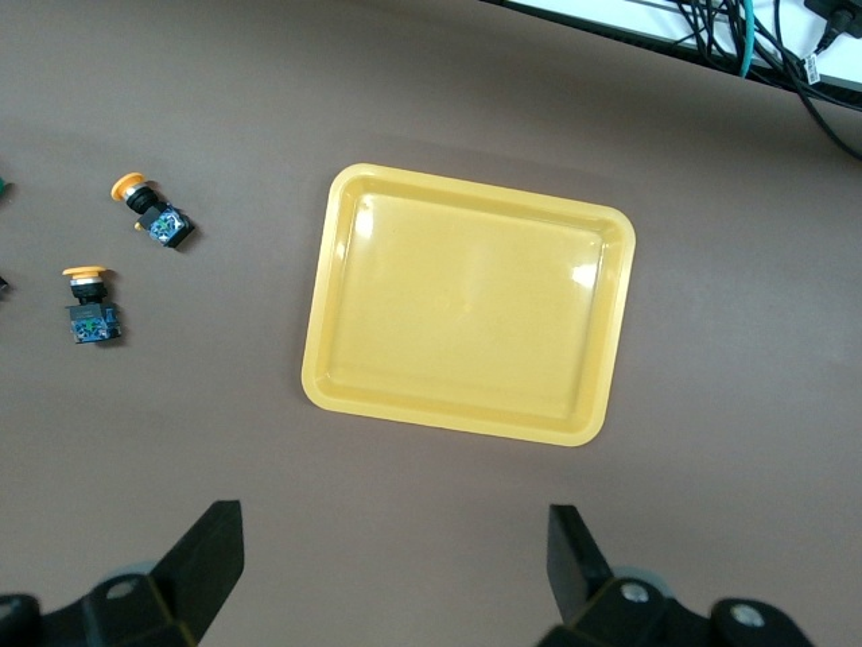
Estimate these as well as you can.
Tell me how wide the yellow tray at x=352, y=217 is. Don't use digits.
Thirty-four centimetres

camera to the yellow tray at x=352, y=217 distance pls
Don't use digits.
Fifty-seven centimetres

